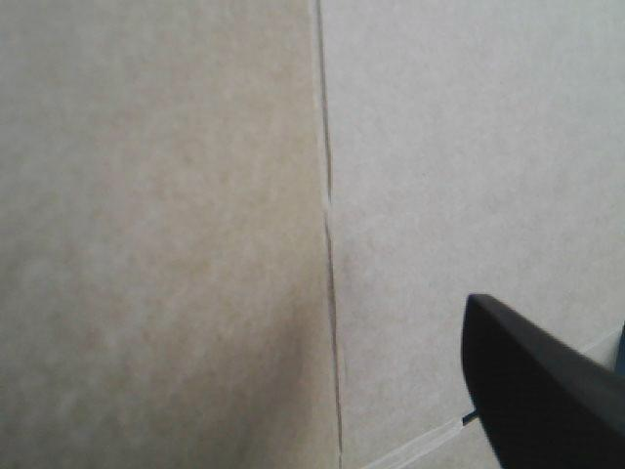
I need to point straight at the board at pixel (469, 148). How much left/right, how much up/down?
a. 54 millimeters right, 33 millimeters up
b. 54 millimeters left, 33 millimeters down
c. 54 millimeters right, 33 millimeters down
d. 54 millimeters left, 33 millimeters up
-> a
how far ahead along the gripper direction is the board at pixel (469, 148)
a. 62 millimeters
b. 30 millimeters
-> a
